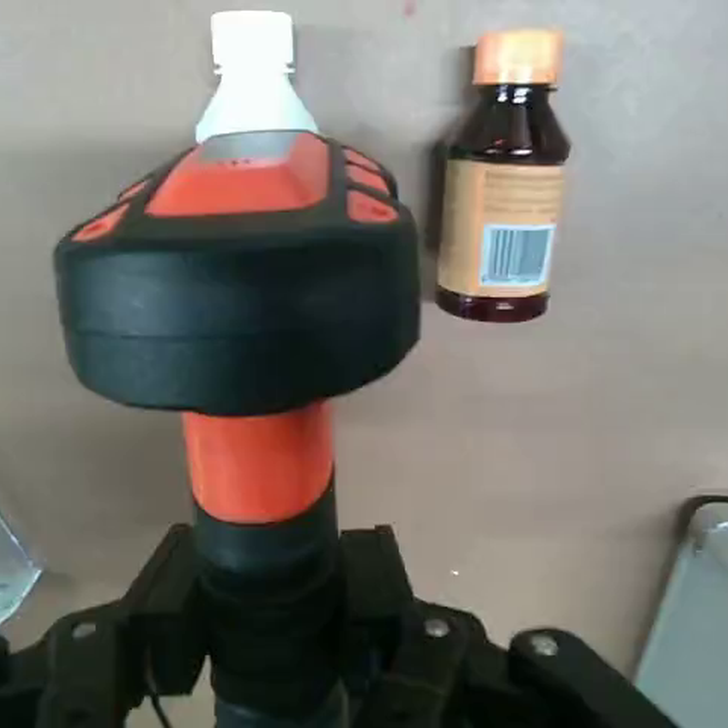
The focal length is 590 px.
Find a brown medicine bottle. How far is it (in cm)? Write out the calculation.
Location: (511, 147)
Opposite edges: (448, 165), (561, 182)
Size in pixels = √((561 − 448)² + (182 − 165)²) = 114 px
Real size ≈ 3.9 cm
Depth = focal length × real size ÷ size in pixels = 590 × 3.9 ÷ 114 = 20.2 cm
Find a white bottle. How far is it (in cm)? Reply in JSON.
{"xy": [255, 99], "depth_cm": 20.4}
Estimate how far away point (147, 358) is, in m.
0.079
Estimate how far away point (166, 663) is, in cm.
11.1
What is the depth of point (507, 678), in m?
0.096
